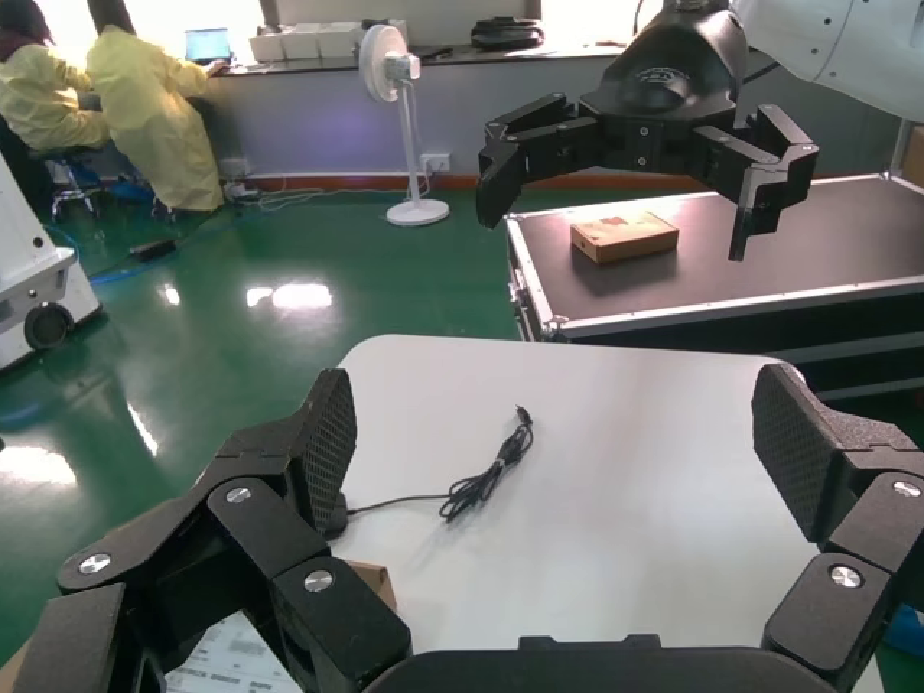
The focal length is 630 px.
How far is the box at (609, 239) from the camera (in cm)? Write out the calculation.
Real size ≈ 27.0 cm
Edges: (574, 246), (675, 227)
Size in pixels = sqrt((675 - 574)^2 + (246 - 227)^2) = 103 px
Depth = focal length * real size / size in pixels = 630 * 27.0 / 103 = 165.1 cm
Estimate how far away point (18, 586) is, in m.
1.395
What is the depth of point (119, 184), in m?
3.634
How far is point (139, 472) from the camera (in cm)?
170.1
